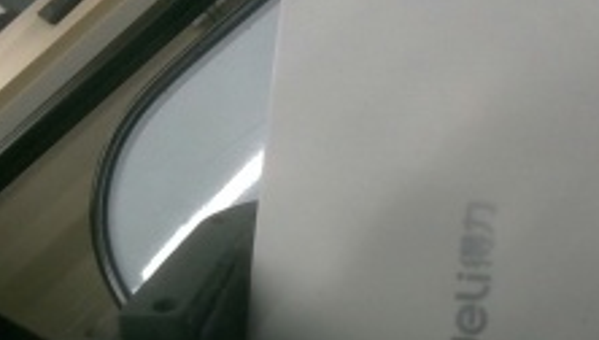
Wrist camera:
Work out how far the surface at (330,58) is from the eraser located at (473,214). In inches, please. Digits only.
1.2
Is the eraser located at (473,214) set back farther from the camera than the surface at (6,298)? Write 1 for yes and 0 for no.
0
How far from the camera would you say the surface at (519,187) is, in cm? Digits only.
8.0
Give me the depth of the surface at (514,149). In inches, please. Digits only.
3.2
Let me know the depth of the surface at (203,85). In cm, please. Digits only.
11.3
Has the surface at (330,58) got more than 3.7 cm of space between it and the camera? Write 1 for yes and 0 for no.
1
